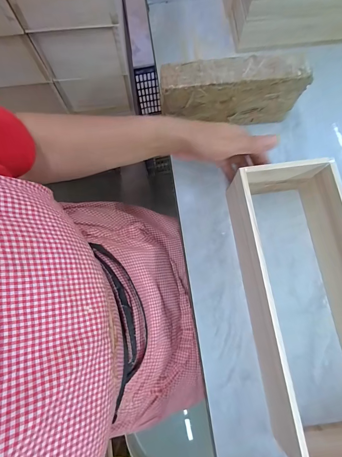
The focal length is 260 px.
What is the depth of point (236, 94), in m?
0.377
